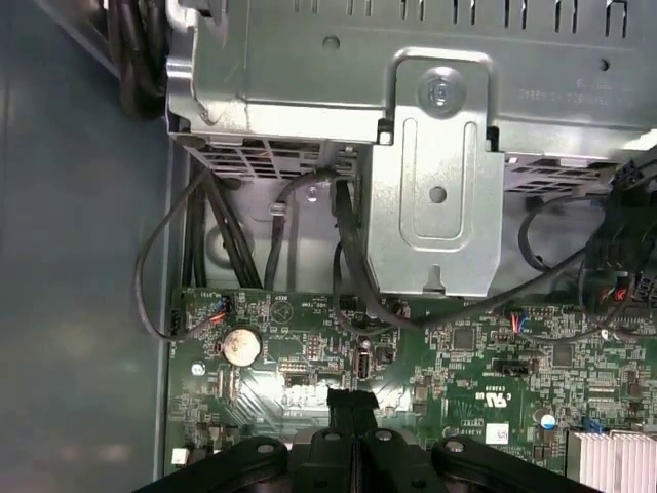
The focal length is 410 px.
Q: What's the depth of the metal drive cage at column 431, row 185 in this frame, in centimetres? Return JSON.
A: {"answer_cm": 14.7}
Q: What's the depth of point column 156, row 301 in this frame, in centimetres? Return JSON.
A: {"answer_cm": 20.9}
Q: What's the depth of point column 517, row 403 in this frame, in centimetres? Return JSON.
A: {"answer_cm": 23.3}
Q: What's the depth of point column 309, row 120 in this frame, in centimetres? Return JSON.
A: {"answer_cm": 14.7}
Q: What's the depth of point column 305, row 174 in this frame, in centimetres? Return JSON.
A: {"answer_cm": 21.2}
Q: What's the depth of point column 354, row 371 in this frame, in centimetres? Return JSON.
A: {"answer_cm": 22.7}
